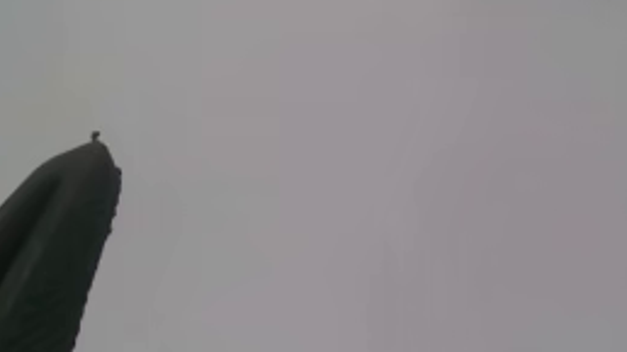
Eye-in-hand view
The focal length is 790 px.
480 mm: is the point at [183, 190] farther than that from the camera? No
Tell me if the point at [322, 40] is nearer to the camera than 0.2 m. No
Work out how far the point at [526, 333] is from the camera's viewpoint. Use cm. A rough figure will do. About 28 cm
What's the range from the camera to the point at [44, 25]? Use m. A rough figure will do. About 0.43 m
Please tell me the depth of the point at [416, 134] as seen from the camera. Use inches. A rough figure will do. About 14 in
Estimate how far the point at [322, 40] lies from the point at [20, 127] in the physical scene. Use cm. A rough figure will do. About 16 cm
